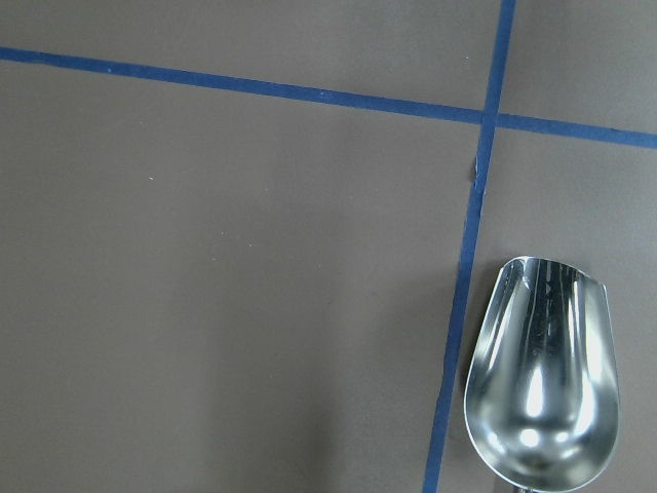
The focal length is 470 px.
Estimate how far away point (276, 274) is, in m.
0.351
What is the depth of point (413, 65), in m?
0.345
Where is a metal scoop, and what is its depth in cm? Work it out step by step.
Location: (541, 389)
Endpoints: (469, 374), (616, 374)
Apparent size = 616 - 469 = 147 px
True size ≈ 9.7 cm
Depth = focal length · true size / apparent size = 470 · 9.7 / 147 = 31.0 cm
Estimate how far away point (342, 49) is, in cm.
34.8
